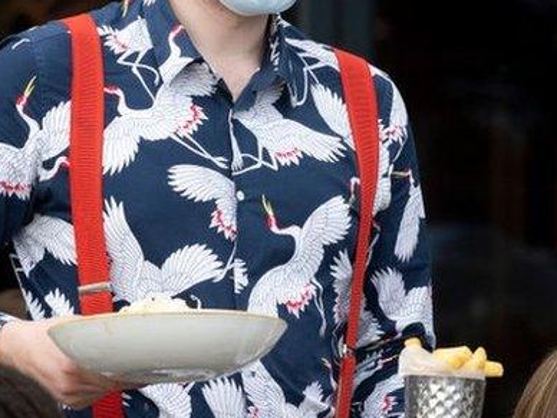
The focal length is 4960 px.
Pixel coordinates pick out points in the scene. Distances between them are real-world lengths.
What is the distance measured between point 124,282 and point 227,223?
0.16 metres

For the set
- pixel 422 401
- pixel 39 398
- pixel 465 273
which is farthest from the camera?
pixel 465 273

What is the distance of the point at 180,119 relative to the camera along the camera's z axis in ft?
21.2

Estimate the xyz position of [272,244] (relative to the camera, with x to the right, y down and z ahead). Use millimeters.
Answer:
(-8, 46, 6400)

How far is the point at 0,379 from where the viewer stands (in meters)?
5.12

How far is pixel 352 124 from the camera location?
667 centimetres

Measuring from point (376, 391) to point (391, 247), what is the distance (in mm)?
203

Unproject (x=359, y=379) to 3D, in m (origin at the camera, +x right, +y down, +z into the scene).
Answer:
(0.11, 0.23, 6.74)

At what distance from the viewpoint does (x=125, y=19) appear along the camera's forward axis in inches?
262

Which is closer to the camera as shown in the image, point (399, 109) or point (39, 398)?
point (39, 398)

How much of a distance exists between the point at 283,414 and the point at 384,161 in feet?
1.61

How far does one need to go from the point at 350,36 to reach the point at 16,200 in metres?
4.82

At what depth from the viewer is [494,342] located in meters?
12.9

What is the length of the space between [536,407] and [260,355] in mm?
726

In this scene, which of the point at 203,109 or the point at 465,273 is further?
the point at 465,273

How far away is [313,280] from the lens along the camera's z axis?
6.48 metres

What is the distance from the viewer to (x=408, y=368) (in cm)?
615

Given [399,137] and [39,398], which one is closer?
[39,398]

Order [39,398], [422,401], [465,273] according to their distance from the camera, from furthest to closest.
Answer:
[465,273], [422,401], [39,398]

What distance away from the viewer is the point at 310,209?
6.47 metres

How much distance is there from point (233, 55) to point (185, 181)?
0.32 meters

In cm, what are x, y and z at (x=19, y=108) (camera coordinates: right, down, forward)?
(-34, -13, 642)

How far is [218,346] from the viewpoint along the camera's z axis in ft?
18.7
